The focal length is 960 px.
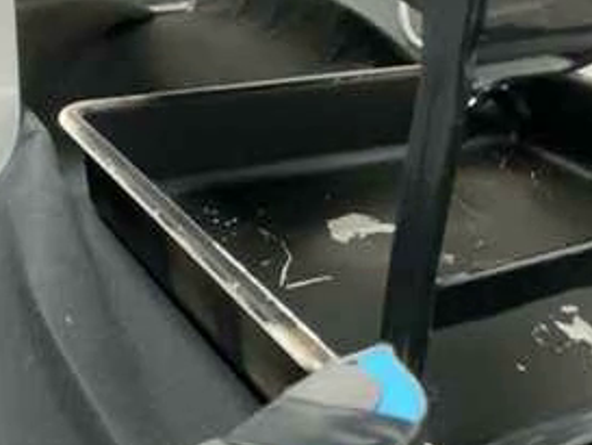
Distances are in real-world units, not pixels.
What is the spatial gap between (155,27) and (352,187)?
314 mm

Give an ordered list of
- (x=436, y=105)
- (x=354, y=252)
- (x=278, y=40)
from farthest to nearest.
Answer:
(x=278, y=40), (x=354, y=252), (x=436, y=105)

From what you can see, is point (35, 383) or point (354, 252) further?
point (354, 252)

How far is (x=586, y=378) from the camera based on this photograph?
1.145ft

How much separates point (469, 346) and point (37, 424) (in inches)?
6.32

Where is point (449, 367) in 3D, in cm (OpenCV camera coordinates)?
(5.5, 5.2, 34.7)

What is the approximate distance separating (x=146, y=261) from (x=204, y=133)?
4.06 inches

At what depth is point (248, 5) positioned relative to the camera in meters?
0.783

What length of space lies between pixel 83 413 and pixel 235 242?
0.511 feet

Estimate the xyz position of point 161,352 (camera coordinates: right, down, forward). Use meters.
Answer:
(-0.048, 0.047, 0.344)

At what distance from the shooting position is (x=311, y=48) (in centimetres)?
72.3

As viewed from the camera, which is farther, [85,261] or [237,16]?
[237,16]

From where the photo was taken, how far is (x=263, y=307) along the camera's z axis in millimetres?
299

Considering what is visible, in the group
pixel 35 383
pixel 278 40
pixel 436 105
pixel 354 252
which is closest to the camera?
pixel 436 105

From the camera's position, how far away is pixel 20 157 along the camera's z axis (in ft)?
1.387

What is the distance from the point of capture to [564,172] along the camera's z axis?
0.526m

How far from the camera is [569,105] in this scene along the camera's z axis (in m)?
0.530

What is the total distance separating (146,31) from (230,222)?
33.3cm

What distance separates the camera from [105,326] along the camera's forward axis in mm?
321

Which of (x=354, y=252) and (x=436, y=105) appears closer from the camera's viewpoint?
(x=436, y=105)

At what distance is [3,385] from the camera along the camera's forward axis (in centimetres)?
30.7

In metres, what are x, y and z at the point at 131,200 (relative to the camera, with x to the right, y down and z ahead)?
(-0.065, -0.009, 0.377)

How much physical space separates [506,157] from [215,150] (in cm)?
16.7
